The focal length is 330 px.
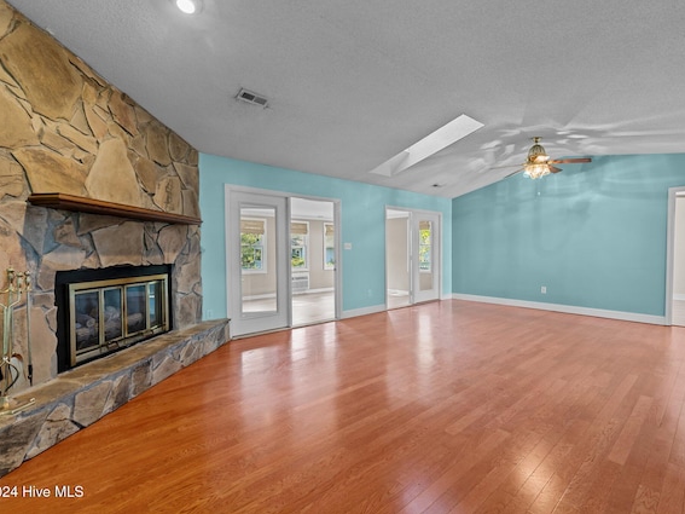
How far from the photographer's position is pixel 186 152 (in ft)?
13.4

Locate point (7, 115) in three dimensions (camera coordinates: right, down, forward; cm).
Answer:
(-208, -88, 218)

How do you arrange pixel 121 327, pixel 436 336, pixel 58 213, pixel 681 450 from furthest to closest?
pixel 436 336
pixel 121 327
pixel 58 213
pixel 681 450

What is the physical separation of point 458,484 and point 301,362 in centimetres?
221

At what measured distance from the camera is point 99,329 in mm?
2979

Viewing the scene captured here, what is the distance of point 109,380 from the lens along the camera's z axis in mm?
2572

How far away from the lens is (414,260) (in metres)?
7.17

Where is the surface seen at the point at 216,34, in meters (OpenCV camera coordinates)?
(-0.89, -1.58, 2.41)

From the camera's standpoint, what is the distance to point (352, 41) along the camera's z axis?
8.16ft

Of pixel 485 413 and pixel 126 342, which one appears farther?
pixel 126 342

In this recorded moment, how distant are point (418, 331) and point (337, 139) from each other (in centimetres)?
294

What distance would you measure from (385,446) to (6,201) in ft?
9.25

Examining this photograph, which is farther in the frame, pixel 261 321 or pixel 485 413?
pixel 261 321

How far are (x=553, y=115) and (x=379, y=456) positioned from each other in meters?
3.83

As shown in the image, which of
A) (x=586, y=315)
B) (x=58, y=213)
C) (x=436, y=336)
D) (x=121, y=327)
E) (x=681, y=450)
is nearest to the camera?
(x=681, y=450)

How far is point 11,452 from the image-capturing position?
1.92 metres

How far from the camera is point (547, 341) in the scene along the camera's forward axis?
421 cm

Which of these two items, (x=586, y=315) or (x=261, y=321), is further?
(x=586, y=315)

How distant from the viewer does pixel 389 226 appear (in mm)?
9003

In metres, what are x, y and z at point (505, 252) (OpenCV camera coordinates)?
(3.57, -0.10, 7.00)

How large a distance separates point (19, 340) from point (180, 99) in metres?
2.31

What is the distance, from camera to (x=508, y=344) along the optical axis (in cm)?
413

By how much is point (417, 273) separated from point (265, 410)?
209 inches
